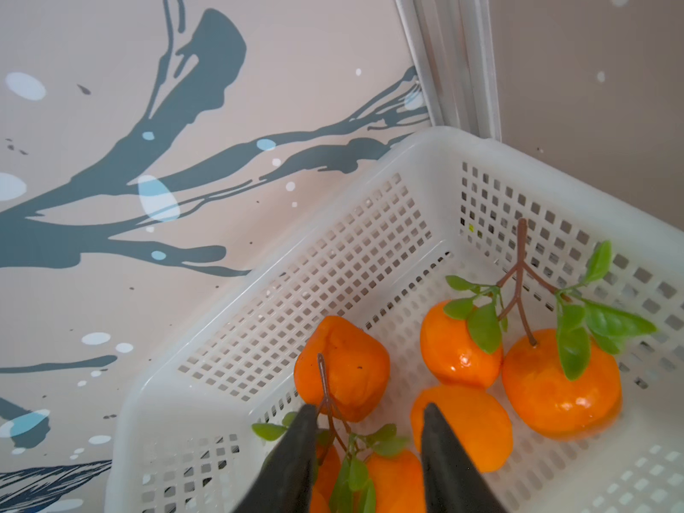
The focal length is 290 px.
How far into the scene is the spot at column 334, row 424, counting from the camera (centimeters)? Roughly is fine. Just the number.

21

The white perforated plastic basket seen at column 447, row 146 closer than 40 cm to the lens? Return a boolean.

true

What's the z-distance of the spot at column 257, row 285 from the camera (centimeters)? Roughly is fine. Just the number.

25

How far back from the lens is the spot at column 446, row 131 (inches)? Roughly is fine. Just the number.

9

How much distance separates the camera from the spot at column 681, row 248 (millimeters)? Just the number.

115

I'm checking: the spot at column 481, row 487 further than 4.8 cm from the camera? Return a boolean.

true

